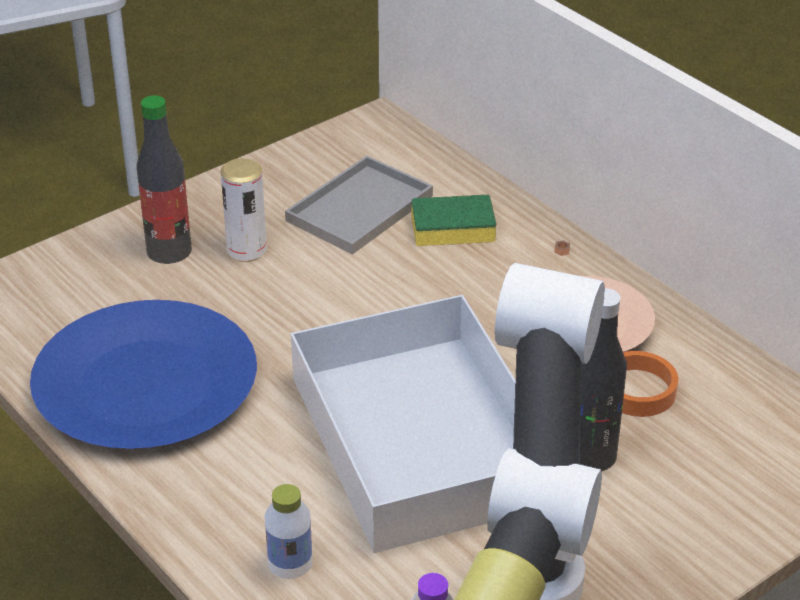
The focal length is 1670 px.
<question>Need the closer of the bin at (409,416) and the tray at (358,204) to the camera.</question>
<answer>bin</answer>
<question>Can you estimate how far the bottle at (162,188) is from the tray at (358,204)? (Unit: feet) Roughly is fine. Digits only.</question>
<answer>1</answer>
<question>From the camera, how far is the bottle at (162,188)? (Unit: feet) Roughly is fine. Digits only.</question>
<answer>7</answer>
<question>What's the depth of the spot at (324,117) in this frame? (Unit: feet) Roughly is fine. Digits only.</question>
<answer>12</answer>
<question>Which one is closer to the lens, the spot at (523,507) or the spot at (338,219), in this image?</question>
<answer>spot at (523,507)</answer>
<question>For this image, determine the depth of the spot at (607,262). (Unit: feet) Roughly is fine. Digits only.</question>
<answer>7</answer>
